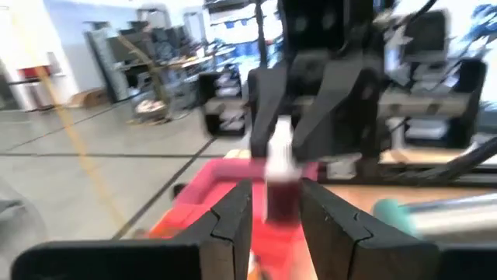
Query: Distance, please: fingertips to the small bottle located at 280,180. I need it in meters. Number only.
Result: 0.004
